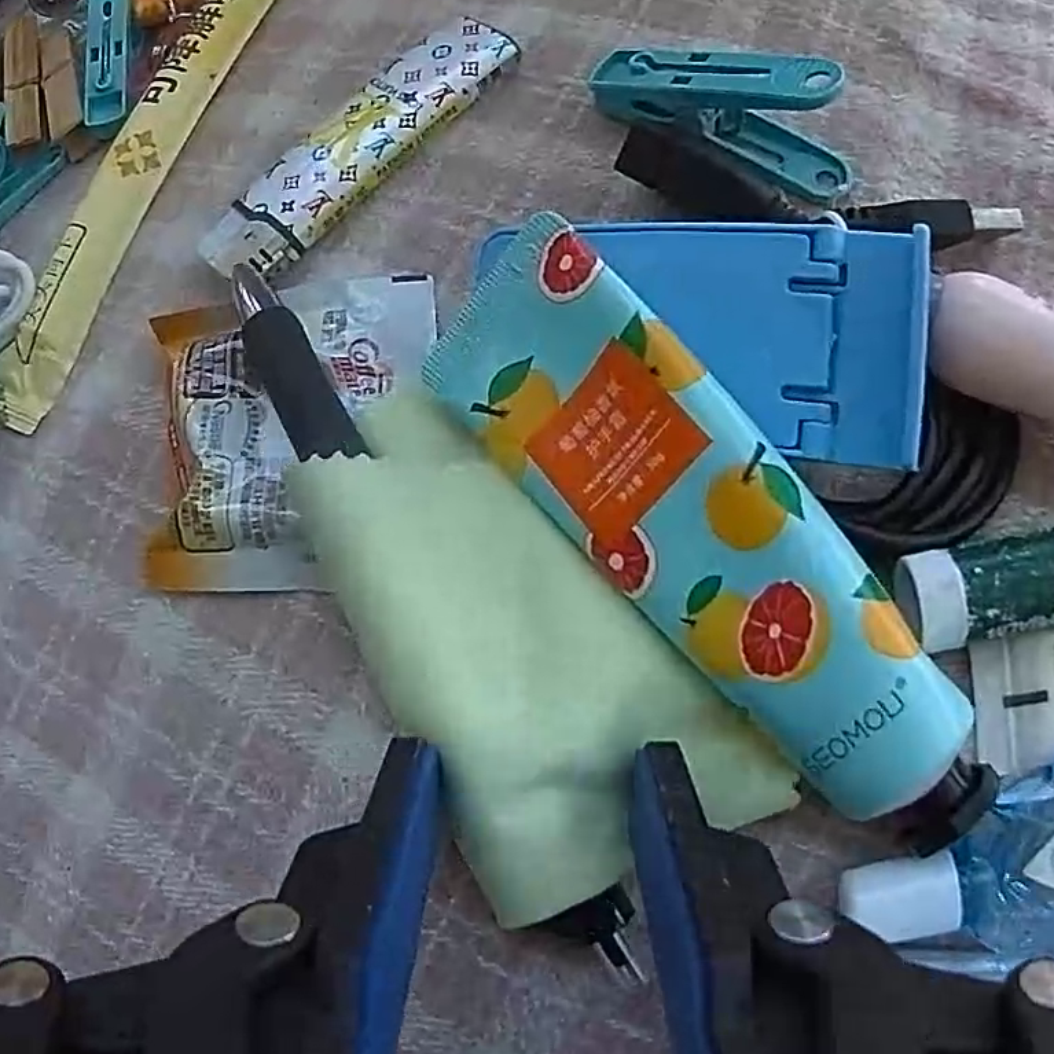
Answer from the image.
the light blue fruit-print tube breadth:
2.9 centimeters.
depth reading for the light blue fruit-print tube:
12.8 centimeters.
distance the pink bottle seen at column 999, row 344 to the light blue fruit-print tube seen at column 580, row 393:
6.6 centimeters.
the pink bottle z distance from camera:
11.2 centimeters.
